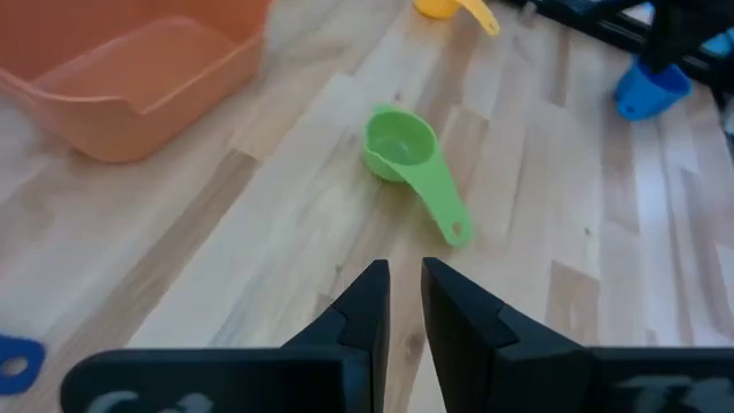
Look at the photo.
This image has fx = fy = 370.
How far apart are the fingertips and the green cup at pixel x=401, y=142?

The green cup is 261mm away.

